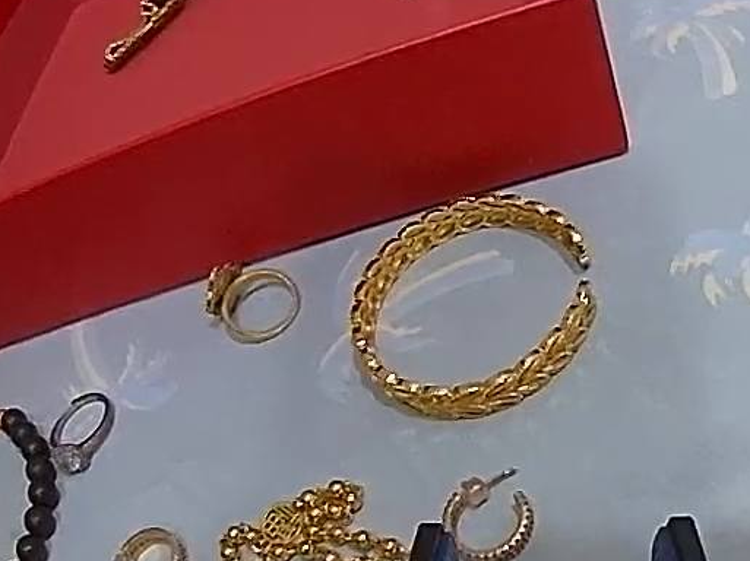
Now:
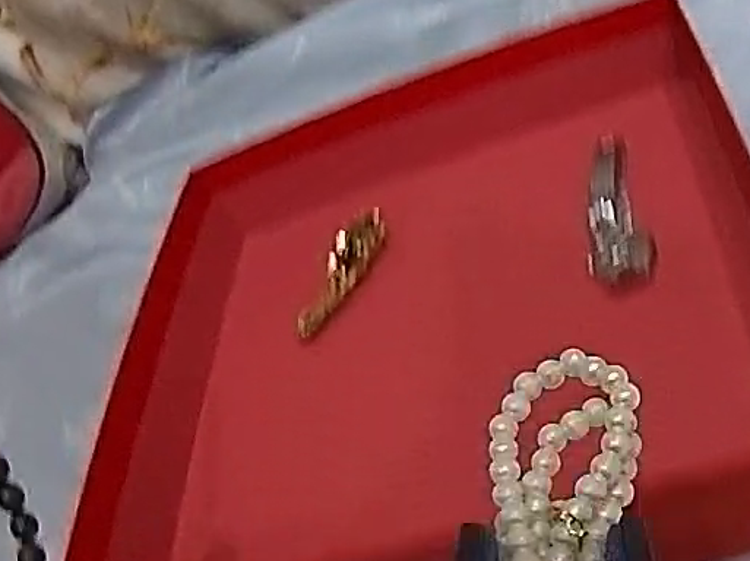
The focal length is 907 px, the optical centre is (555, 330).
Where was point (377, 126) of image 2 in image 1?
out of view
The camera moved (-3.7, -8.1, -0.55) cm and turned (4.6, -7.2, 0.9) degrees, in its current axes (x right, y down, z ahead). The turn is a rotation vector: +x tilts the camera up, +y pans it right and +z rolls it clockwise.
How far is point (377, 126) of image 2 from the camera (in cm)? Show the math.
In image 1: out of view, so can't triangulate
Depth ≈ 40.1 cm
